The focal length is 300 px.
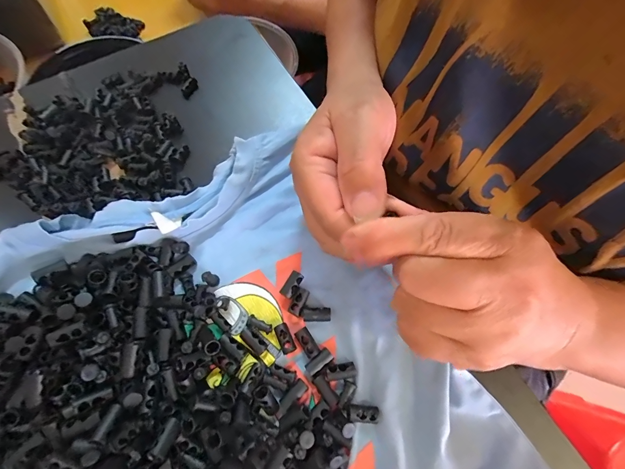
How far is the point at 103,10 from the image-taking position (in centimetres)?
58.0

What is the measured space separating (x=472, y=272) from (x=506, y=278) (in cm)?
1.3

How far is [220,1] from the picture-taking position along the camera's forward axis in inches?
20.84

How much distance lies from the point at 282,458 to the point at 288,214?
149mm

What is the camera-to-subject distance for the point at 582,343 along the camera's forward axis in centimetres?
15.7

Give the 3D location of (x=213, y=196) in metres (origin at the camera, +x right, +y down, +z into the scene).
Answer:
(-0.072, -0.027, 0.220)

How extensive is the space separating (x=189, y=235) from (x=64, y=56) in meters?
0.456

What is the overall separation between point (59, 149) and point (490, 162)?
0.311m

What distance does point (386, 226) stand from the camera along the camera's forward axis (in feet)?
0.440

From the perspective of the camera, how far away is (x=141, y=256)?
0.656 ft

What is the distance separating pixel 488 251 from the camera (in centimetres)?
12.4

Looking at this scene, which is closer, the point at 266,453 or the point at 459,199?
the point at 266,453

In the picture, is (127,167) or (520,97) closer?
(520,97)

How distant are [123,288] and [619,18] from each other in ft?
0.980

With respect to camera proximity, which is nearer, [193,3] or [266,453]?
[266,453]

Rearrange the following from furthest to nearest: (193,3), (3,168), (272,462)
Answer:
1. (193,3)
2. (3,168)
3. (272,462)

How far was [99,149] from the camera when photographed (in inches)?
9.29

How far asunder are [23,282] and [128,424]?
12.4cm

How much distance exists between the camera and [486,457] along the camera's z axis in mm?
175

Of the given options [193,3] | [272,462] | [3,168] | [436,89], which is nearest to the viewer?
[272,462]

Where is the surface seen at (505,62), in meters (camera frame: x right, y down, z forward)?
(0.105, -0.094, 0.166)

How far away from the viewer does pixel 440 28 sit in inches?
7.06

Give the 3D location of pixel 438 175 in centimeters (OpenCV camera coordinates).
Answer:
(8.3, -3.9, 20.0)
